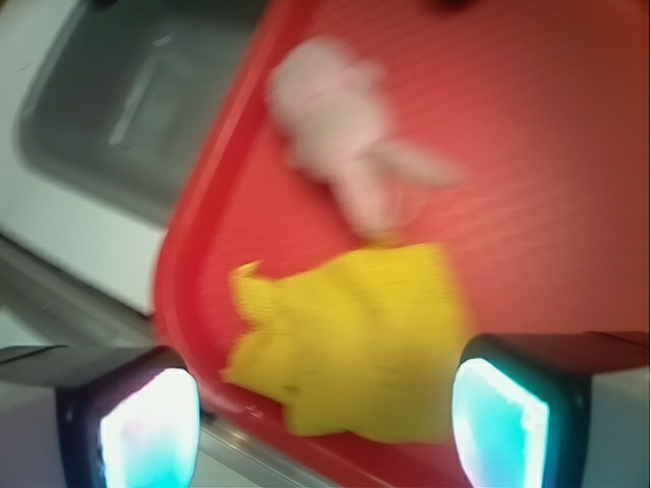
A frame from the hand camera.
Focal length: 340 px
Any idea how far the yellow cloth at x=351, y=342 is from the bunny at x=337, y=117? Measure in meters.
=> 0.118 meters
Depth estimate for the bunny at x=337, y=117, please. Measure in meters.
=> 0.180 meters
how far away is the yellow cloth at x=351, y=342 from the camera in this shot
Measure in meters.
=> 0.164 meters
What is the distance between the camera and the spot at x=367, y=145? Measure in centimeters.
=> 17.9 centimeters
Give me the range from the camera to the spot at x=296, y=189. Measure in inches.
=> 7.9 inches
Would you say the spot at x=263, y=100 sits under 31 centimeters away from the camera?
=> yes
